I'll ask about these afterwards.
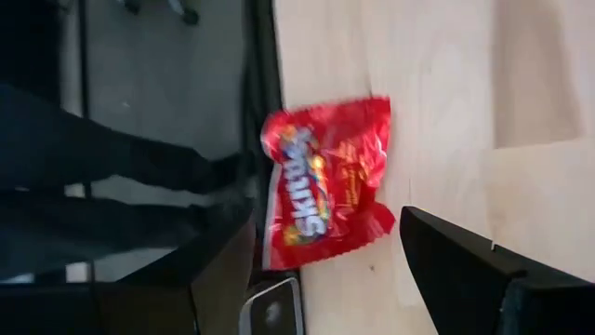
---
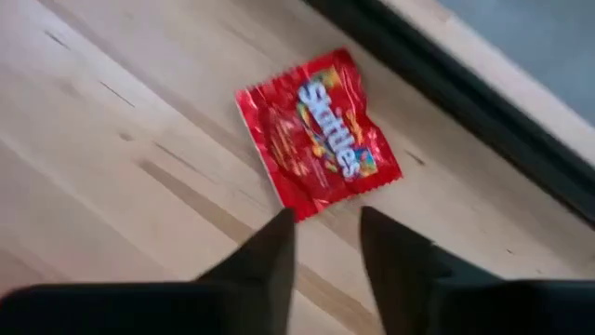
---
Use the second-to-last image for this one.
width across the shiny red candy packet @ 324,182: 56 millimeters
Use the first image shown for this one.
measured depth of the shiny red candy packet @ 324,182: 150 millimeters
